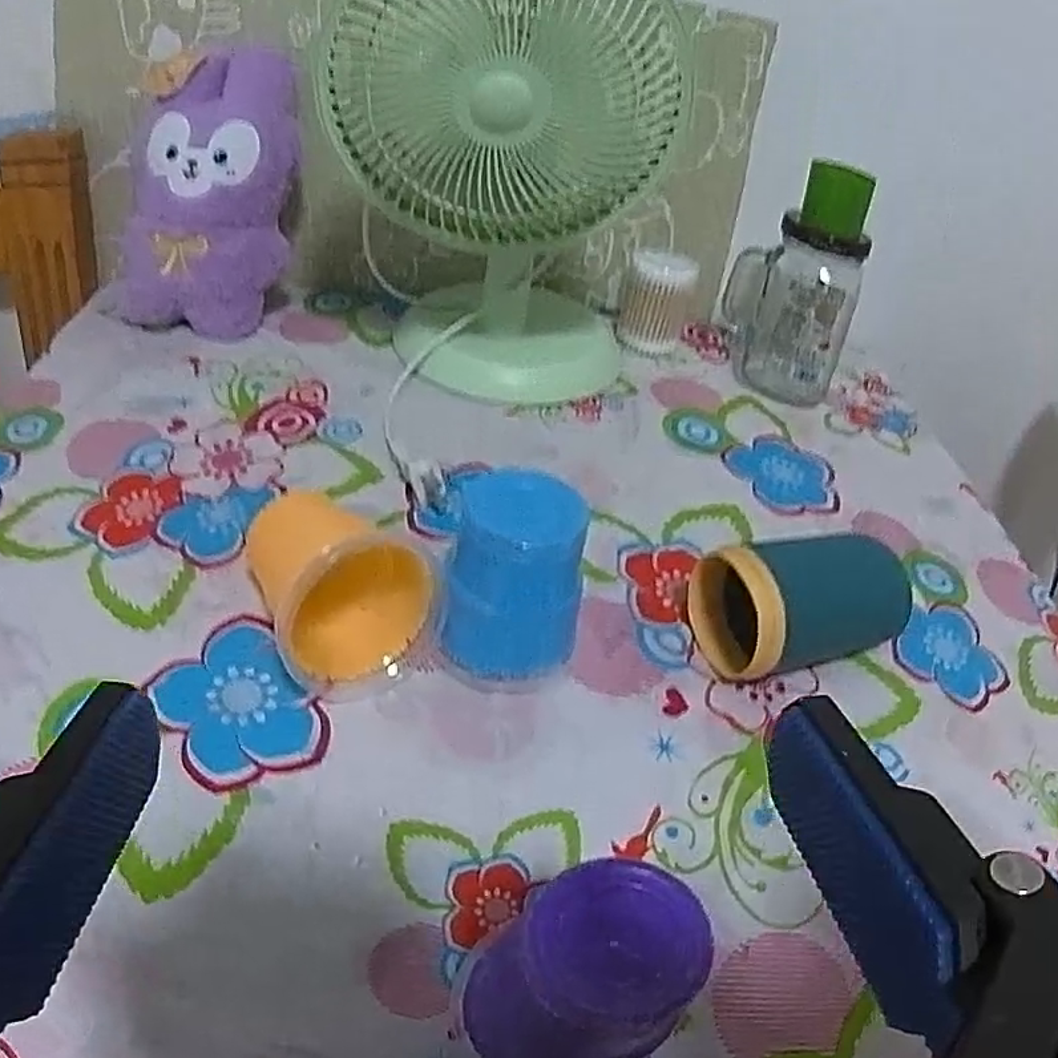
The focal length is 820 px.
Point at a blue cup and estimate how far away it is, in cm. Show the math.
Position in the image: (511, 590)
Opposite edges: (501, 679), (525, 469)
Size in pixels = sqrt((525 - 501)^2 + (679 - 469)^2) = 211 px
Physical size: about 9.3 cm
Distance from the camera = focal length * physical size / size in pixels = 820 * 9.3 / 211 = 36.1 cm
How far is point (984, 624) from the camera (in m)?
0.416
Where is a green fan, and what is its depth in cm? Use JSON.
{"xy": [503, 68], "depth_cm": 40.3}
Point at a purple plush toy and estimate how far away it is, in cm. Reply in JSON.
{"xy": [215, 152], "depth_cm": 55.5}
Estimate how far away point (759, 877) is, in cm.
28.5
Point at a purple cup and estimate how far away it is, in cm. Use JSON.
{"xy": [577, 992], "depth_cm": 17.7}
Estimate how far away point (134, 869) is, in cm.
26.5
